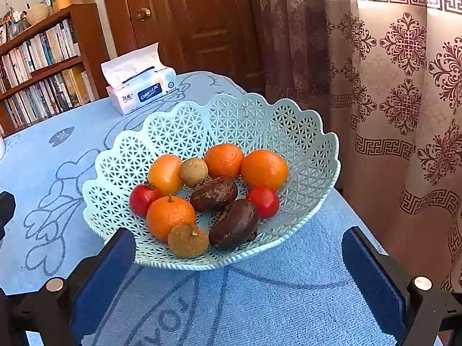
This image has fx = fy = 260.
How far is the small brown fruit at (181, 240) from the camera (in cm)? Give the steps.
True size ≈ 2.8 cm
Edge pixels: (167, 240), (208, 240)
Apparent size = 208 − 167 = 41 px
Distance = focal length × true size / apparent size = 260 × 2.8 / 41 = 17.8 cm
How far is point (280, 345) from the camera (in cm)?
12.0
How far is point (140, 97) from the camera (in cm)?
44.9
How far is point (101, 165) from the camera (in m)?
0.223
